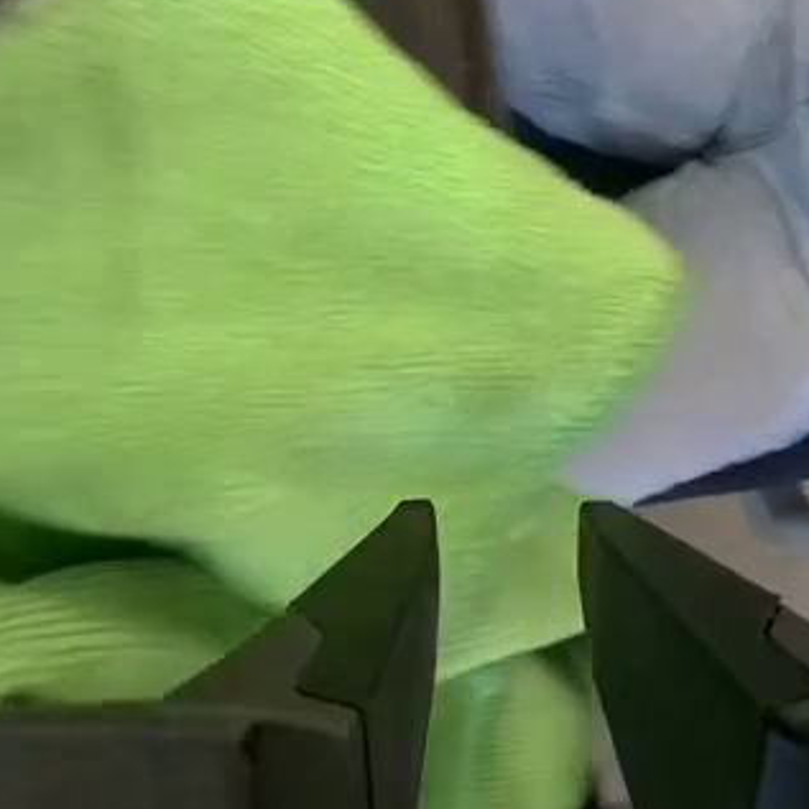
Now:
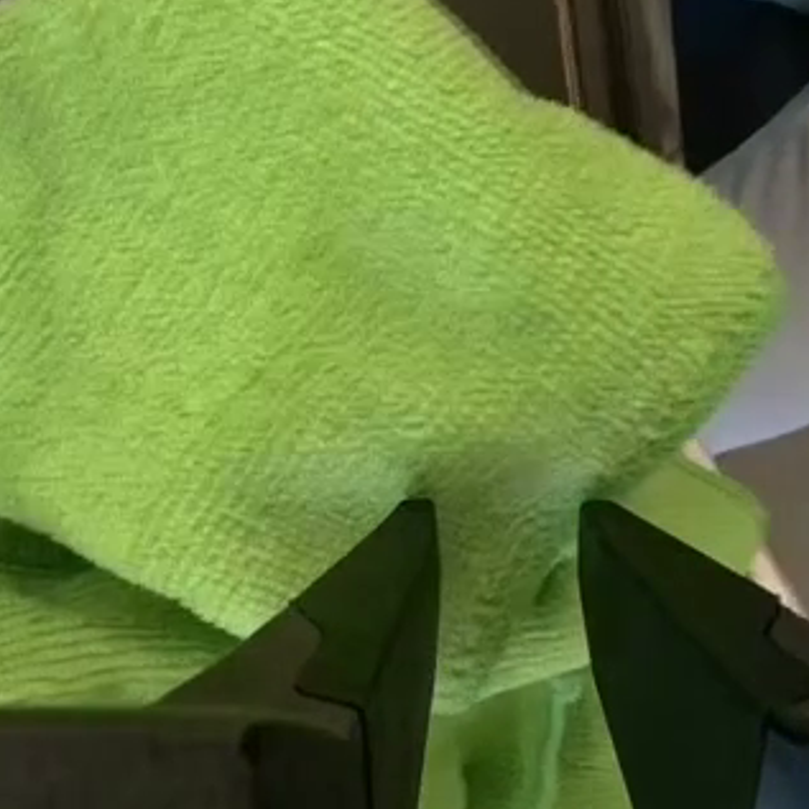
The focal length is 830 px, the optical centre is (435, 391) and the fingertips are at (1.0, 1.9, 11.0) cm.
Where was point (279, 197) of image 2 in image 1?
[296, 198]
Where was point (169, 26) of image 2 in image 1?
[180, 47]
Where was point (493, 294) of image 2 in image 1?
[476, 284]
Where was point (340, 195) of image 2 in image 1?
[353, 197]
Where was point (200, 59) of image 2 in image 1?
[211, 76]
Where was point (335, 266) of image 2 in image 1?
[348, 261]
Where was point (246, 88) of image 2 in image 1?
[256, 100]
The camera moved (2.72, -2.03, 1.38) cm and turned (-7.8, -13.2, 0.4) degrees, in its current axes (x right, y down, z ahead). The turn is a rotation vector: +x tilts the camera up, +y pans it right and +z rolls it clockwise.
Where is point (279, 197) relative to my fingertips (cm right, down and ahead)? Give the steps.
Match in image 1: (296, 198)
Lens distortion: small
Without the rotation = (296, 198) rotated by (7.8, 13.2, -0.4) degrees = (485, 77)
Shift in x = 485 − 279 = 206 px
Pixels from centre = 485 − 435 = 50 px
Depth = (focal length × move right − pixels from centre × move ahead) / shift = (830 × 2.72 − 50 × 1.38) / 206 = (2257.6 − 69) / 206 = 2188.6 / 206 = 10.6 cm
Right of the camera = (x − centre x) × depth / focal length = (279 − 435) × 10.6 / 830 = -2.0 cm
Down from the camera = (y − centre y) × depth / focal length = (197 − 391) × 10.6 / 830 = -2.5 cm
From the fingertips = (right, down, depth) − fingertips = (-2.0, -2.5, 10.6) − (1.0, 1.9, 11.0) = (-3.0, -4.4, -0.4) cm
Between the fingers? no
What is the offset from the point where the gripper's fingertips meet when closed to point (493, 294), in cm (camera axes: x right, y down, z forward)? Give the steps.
Match in image 1: (476, 284)
Lens distortion: small
Without the rotation = (476, 284) rotated by (7.8, 13.2, -0.4) degrees = (677, 158)
Shift in x = 677 − 493 = 184 px
Pixels from centre = 677 − 435 = 242 px
Depth = (focal length × move right − pixels from centre × move ahead) / shift = (830 × 2.72 − 242 × 1.38) / 184 = (2257.6 − 333.96) / 184 = 1923.64 / 184 = 10.5 cm
Right of the camera = (x − centre x) × depth / focal length = (493 − 435) × 10.5 / 830 = 0.7 cm
Down from the camera = (y − centre y) × depth / focal length = (294 − 391) × 10.5 / 830 = -1.2 cm
From the fingertips = (right, down, depth) − fingertips = (0.7, -1.2, 10.5) − (1.0, 1.9, 11.0) = (-0.3, -3.1, -0.5) cm
Between the fingers? no
